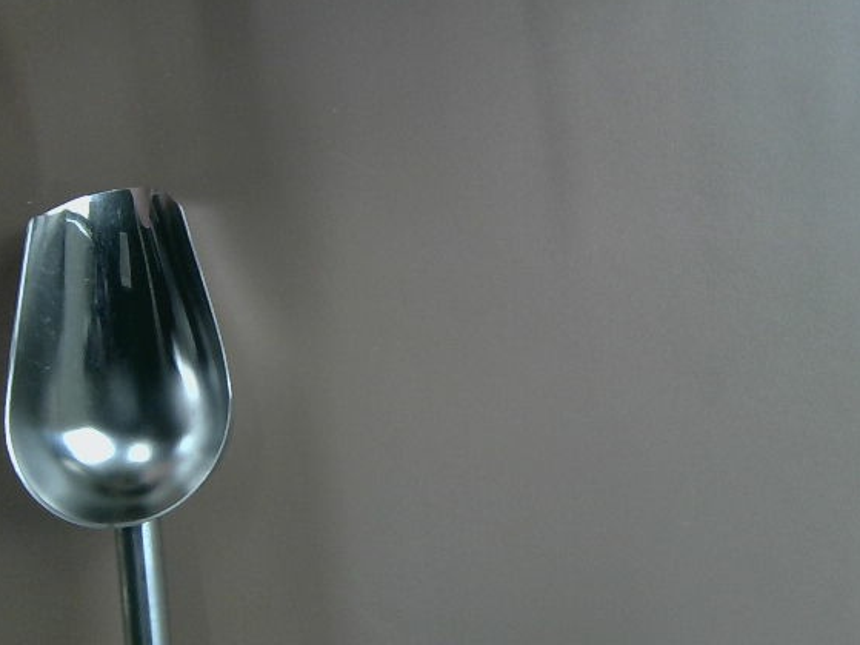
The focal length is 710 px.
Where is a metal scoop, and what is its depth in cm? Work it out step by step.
Position in the image: (117, 387)
Opposite edges: (7, 403), (227, 425)
Size in the image = √((227 − 7)² + (425 − 403)²) = 221 px
Physical size ≈ 9.2 cm
Depth = focal length × physical size ÷ size in the image = 710 × 9.2 ÷ 221 = 29.6 cm
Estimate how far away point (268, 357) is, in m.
0.339
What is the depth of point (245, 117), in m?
0.332
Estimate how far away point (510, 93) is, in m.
0.332
